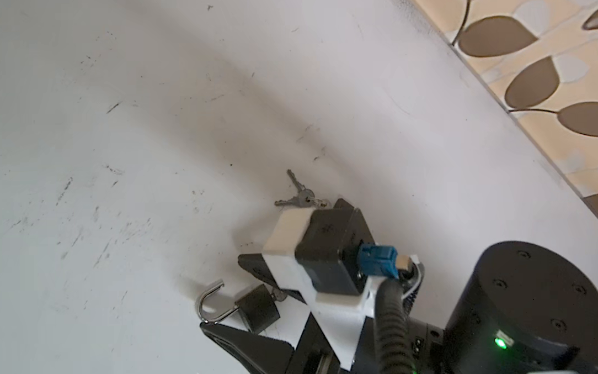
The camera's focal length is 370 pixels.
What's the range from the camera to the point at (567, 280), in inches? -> 6.6 in
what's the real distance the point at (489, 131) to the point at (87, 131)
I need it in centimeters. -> 52.8 cm
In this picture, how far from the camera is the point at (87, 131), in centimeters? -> 28.3 cm
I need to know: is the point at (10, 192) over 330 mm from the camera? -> no
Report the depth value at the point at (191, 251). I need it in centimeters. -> 30.2 cm
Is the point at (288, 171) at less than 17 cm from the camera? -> no
